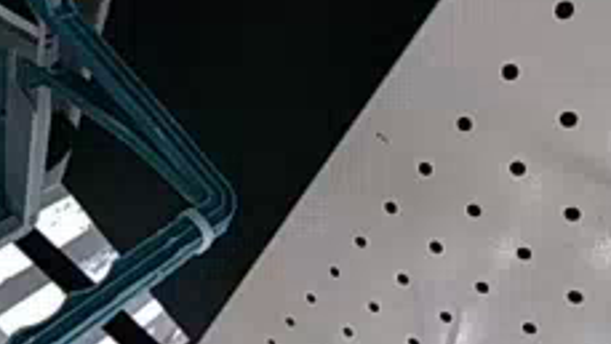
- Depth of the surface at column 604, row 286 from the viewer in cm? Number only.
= 24.6
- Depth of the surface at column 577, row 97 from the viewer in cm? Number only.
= 22.4
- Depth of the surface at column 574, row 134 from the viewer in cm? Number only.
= 22.9
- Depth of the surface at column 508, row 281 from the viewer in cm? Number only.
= 26.8
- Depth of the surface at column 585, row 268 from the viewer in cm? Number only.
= 24.7
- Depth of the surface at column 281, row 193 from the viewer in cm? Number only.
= 38.3
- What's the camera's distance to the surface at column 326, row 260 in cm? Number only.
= 32.2
